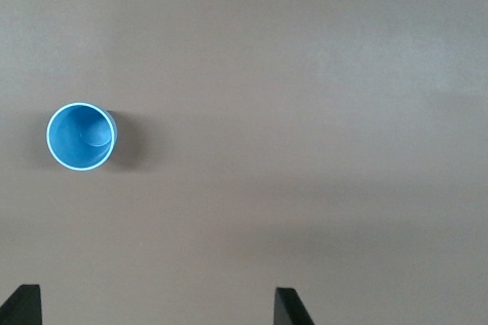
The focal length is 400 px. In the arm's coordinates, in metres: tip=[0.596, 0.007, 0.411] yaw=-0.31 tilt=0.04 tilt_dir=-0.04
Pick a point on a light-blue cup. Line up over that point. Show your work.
Light-blue cup: pixel (80, 134)
Spot straight below the gripper: (167, 161)
Gap right in the image ~ -0.122 m
Gap up in the image ~ 0.042 m
Image right, in the arm's axes = (cos(yaw), sin(yaw)) = (cos(-0.31), sin(-0.31)) = (0.952, -0.305)
Image up, in the arm's axes = (-sin(yaw), cos(yaw)) = (0.305, 0.952)
Move = gap right * image right + gap up * image up = -0.122 * (0.952, -0.305) + 0.042 * (0.305, 0.952) = (-0.103, 0.077) m
New position = tip + move = (0.596, 0.007) + (-0.103, 0.077) = (0.493, 0.084) m
Length of the move = sqrt((-0.103)**2 + 0.077**2) = 0.129 m
Lined up before the move (within 0.02 m)? 0.129 >= 0.02, so no
